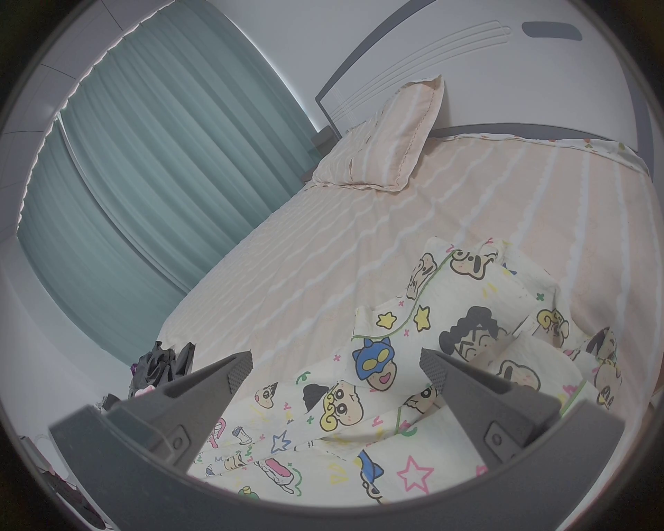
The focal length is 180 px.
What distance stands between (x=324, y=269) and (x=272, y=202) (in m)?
1.266

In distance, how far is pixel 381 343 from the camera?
0.165m

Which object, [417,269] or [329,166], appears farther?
[329,166]

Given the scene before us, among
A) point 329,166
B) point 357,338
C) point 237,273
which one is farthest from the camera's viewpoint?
point 329,166

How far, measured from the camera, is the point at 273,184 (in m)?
1.336

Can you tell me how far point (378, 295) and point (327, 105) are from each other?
4.037 feet

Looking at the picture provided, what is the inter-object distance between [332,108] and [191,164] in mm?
1079

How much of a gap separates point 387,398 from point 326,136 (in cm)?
146.5

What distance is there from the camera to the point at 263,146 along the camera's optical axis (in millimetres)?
1199

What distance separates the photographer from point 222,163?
1.103m

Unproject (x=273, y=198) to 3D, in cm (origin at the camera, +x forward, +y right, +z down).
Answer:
(137.7, -48.1, -54.5)

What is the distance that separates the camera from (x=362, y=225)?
0.359 m

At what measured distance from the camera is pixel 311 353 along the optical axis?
0.707 feet

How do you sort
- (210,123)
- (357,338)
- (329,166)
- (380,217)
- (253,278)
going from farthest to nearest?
(210,123) > (329,166) > (253,278) > (380,217) > (357,338)

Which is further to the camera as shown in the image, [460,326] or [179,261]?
[179,261]

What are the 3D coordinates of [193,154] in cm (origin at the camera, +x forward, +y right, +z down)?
(97.9, -102.2, -82.3)

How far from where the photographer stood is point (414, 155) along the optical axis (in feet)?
1.329

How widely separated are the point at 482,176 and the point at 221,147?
154.1 cm

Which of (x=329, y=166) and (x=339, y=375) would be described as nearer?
(x=339, y=375)

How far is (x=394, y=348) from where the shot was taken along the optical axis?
0.152 m

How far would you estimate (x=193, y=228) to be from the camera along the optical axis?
3.882 ft

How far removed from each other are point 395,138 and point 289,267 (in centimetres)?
43.7

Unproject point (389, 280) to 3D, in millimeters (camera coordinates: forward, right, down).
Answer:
(229, 76, 20)
